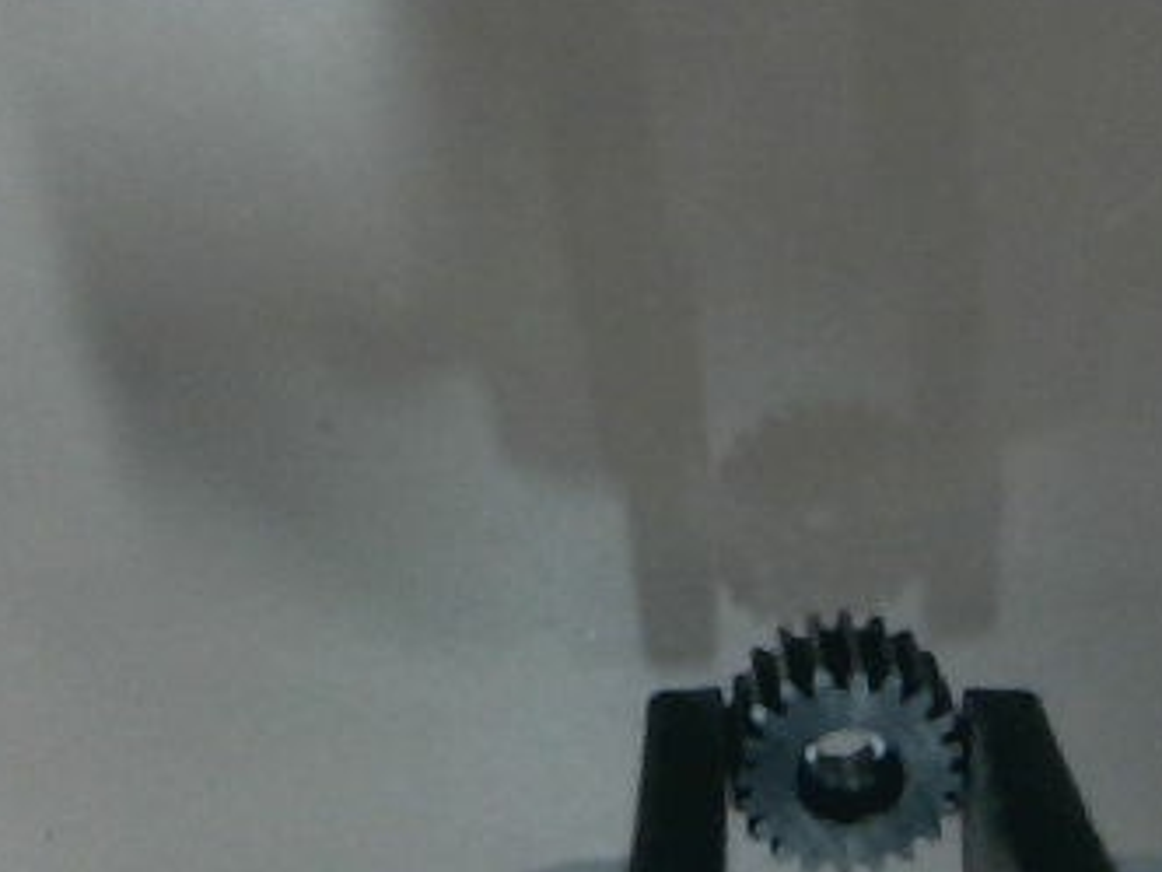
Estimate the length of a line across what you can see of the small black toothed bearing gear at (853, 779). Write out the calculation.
Actual span: about 2.3 cm
Edge pixels: (814, 621), (875, 866)
Span in pixels = sqrt((875 - 814)^2 + (866 - 621)^2) = 252 px
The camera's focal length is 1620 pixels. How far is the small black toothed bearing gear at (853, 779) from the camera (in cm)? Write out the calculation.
Depth = focal length * actual span / span in pixels = 1620 * 2.3 / 252 = 14.8 cm
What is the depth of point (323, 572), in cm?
16.0
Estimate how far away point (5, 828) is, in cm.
16.8
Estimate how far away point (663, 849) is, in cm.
12.7
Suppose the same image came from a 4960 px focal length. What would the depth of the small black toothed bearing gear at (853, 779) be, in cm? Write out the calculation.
Depth = focal length * actual span / span in pixels = 4960 * 2.3 / 252 = 45.3 cm
